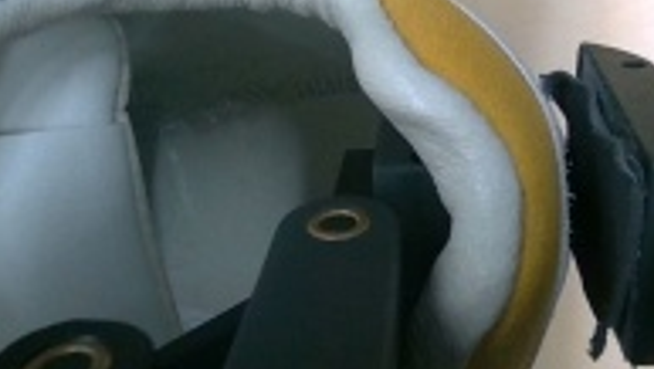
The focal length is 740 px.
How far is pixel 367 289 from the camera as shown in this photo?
0.07 m

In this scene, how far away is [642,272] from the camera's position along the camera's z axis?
8.0cm

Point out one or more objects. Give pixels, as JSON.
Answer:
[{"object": "white sneaker", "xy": [89, 231]}]

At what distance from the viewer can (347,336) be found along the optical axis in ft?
0.21

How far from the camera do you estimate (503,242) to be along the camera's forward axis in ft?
0.27

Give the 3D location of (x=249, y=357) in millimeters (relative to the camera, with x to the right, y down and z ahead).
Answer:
(-6, 14, 63)

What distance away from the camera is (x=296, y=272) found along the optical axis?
7.2 cm

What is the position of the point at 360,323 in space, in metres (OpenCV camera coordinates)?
(0.003, 0.012, 0.065)

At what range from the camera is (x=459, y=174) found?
8.2cm

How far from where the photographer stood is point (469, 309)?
8.2cm

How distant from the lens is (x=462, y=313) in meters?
0.08
